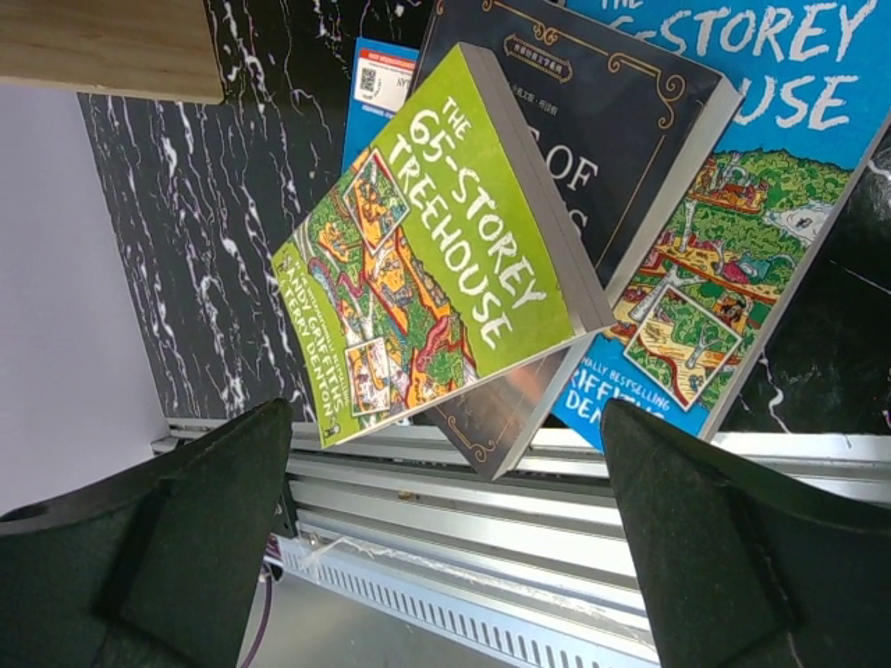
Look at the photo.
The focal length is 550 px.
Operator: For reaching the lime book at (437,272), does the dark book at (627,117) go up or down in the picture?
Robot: down
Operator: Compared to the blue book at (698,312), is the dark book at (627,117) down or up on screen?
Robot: up
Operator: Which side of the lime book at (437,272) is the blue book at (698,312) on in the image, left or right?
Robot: right
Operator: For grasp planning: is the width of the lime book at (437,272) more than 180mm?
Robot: no
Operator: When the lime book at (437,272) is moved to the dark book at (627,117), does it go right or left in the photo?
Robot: right
